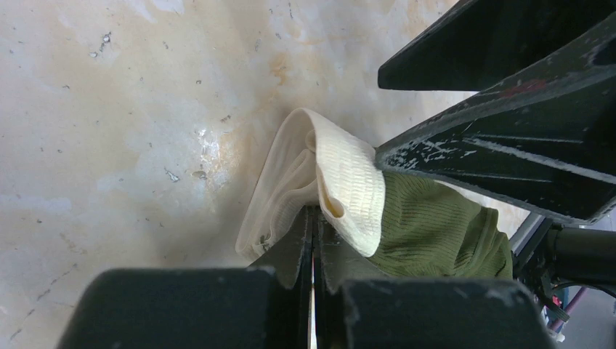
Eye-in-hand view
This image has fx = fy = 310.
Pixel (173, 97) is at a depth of 12.3 cm.
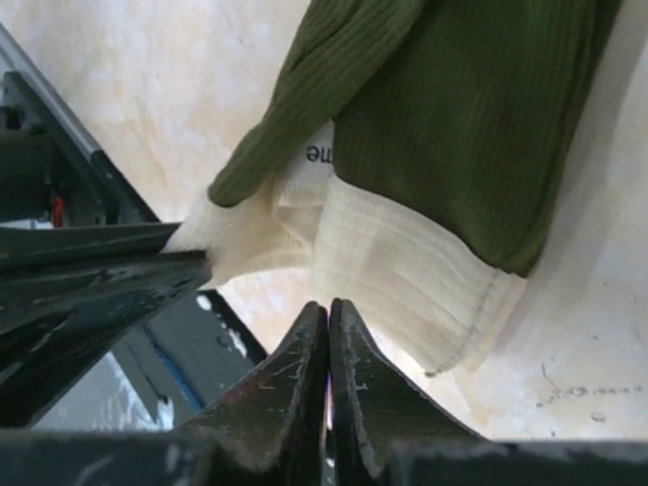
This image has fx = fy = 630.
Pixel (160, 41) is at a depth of 30.7 cm.
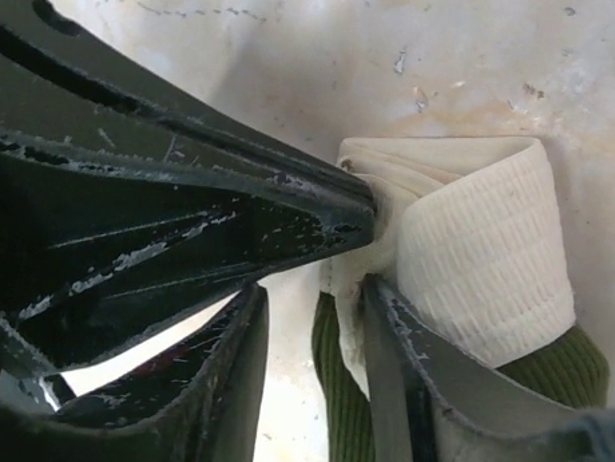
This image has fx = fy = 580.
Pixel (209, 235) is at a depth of 12.5 cm.
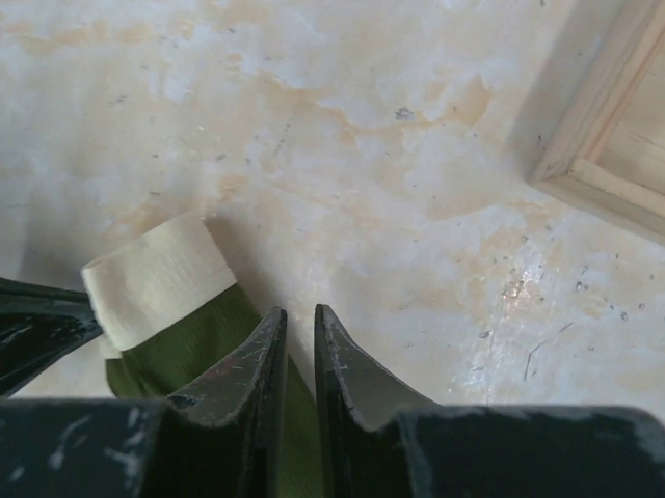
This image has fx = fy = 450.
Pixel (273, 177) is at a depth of 20.7 cm.
